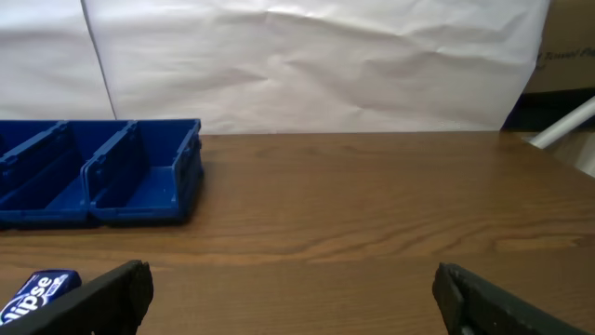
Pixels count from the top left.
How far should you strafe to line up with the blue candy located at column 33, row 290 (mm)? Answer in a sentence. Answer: The left/right displacement of the blue candy located at column 33, row 290 relative to the tool tip is 219 mm to the left.
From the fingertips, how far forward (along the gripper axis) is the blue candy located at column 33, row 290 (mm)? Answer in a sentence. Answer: Moving straight along its axis, the tool tip reaches the level of the blue candy located at column 33, row 290 after 96 mm.
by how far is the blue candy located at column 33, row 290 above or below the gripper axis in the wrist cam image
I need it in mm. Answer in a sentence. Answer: The gripper's vertical error to the blue candy located at column 33, row 290, expressed in its own frame, is 132 mm down.
